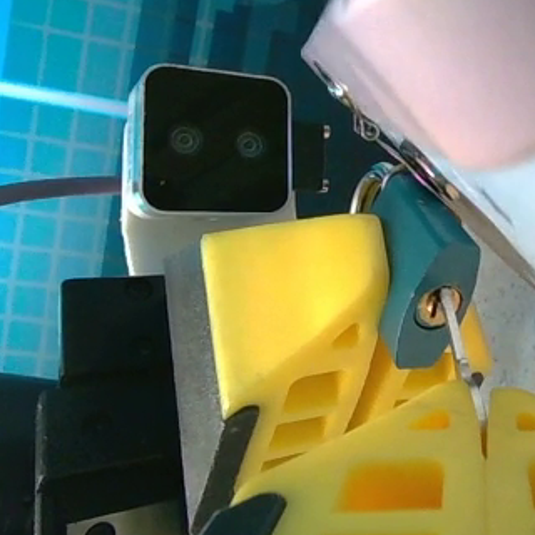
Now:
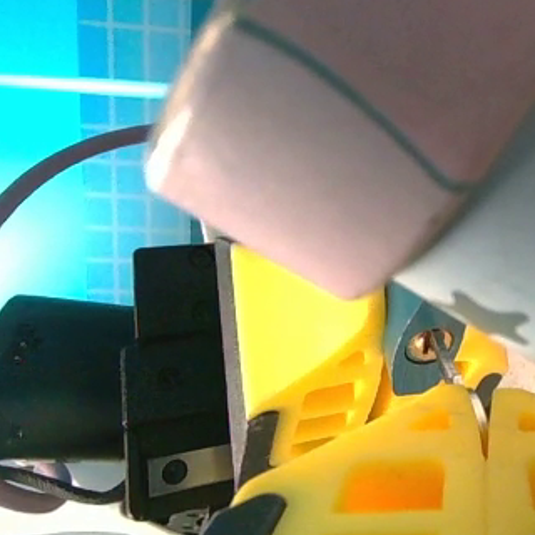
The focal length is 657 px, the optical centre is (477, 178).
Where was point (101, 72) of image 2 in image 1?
[27, 77]
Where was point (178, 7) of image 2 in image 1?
[124, 20]
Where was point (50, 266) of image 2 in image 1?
out of view
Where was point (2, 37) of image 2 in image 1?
out of view
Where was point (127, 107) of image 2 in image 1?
[52, 117]
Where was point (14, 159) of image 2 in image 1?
out of view
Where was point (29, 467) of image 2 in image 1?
out of view
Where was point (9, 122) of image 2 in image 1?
out of view
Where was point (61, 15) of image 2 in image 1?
out of view
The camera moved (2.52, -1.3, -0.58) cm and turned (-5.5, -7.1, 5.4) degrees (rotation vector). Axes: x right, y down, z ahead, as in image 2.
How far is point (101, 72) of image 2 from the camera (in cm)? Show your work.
Same point in image 1: (27, 77)
Lens distortion: too large to triangulate
Depth by eye: about 67.8 cm
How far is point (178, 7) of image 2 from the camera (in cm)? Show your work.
Same point in image 1: (124, 20)
Lens distortion: small
Corrected for the turn = (124, 20) rotated by (5.5, 7.1, -5.4) degrees = (200, -8)
Parallax in x = 200 - 178 = 22 px
Pixels from centre = 200 - 477 = -277 px
Depth = (focal length * move right - pixels from centre * move ahead) / parallax = (657 * 2.52 - (-277) * (-0.58)) / 22 = (1655.64 - 160.66) / 22 = 1494.98 / 22 = 68.0 cm
